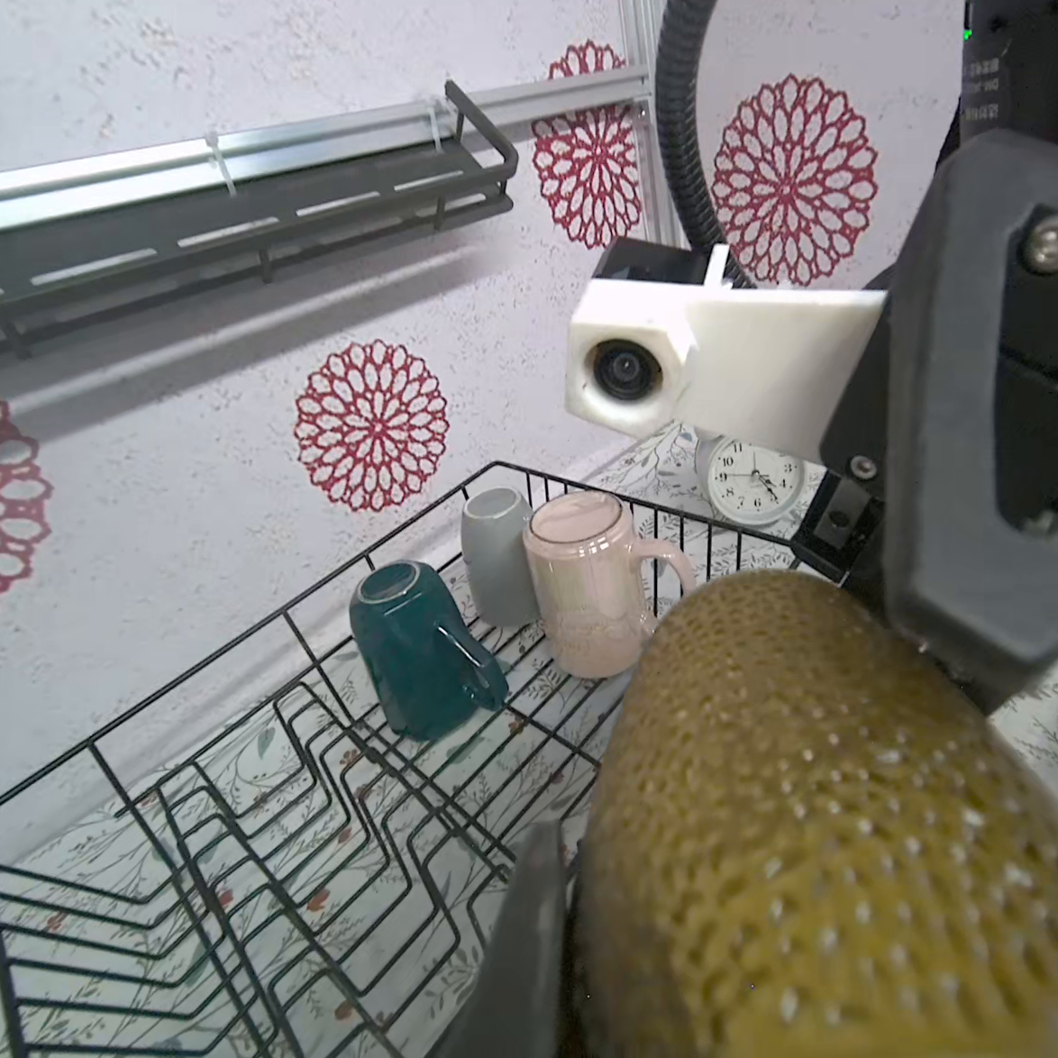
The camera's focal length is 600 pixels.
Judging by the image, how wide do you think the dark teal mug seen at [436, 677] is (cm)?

7.4

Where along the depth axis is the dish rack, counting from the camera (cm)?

39.9

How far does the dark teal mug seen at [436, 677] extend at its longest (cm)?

12.5

